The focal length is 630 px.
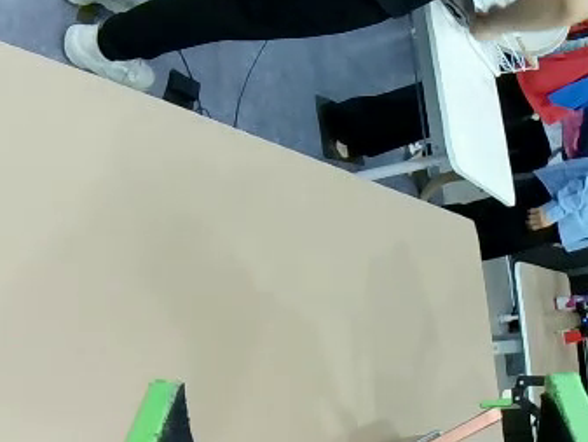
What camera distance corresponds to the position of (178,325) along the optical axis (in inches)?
19.78

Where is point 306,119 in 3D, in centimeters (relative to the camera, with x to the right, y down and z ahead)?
(4.6, -40.3, 250.8)

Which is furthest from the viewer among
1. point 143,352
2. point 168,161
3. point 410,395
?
point 410,395

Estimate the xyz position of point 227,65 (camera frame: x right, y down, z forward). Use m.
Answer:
(-0.230, -0.524, 2.101)

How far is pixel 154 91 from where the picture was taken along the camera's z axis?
69.19 inches

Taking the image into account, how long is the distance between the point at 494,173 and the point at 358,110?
108.7cm

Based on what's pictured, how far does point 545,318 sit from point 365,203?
1.64 m

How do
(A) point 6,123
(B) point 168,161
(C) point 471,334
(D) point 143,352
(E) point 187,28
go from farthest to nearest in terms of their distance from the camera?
(E) point 187,28 > (C) point 471,334 > (B) point 168,161 > (D) point 143,352 > (A) point 6,123

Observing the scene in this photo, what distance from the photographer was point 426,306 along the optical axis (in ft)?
3.17

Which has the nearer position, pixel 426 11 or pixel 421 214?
pixel 421 214

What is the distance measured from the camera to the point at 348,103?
2.60 m

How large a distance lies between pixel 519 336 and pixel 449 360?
4.107ft

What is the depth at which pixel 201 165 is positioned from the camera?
1.853ft

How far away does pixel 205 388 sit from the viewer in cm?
51.5

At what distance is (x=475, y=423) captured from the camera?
0.70 meters

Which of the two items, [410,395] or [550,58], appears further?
[550,58]

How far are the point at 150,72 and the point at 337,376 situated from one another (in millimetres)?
1262

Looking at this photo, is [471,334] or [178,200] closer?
[178,200]

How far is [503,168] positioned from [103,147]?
1.36 metres

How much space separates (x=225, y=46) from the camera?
6.922 ft

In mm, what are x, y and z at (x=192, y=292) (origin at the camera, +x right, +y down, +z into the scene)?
(-85, 59, 524)

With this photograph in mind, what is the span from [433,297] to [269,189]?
452mm

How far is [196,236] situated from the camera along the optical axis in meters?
0.54
